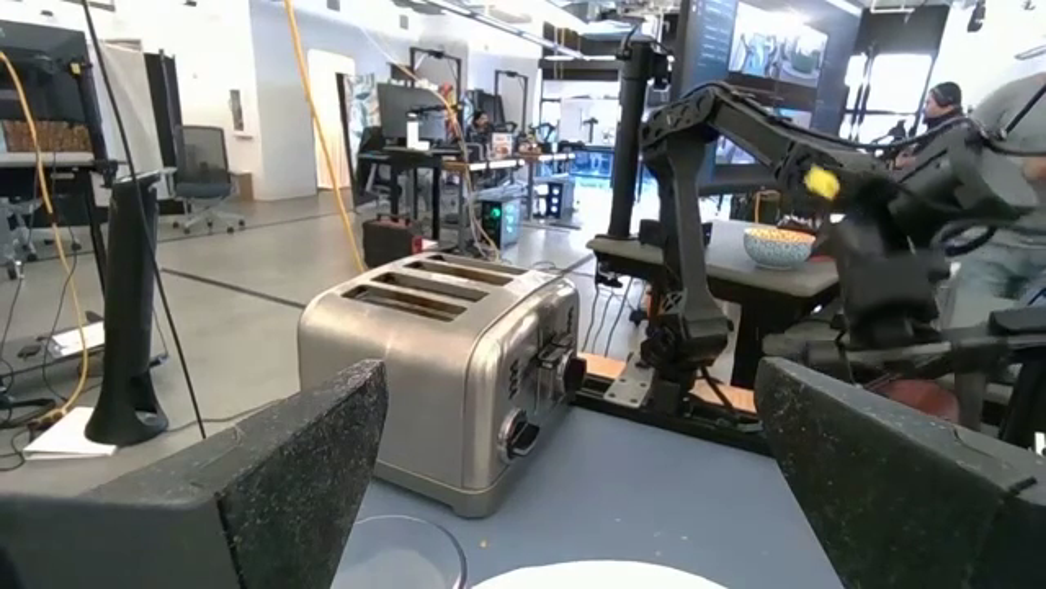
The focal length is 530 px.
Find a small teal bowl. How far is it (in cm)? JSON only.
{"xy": [778, 247], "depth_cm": 101.1}
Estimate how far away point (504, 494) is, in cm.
57.8
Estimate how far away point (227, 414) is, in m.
2.513
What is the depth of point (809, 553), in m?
0.540
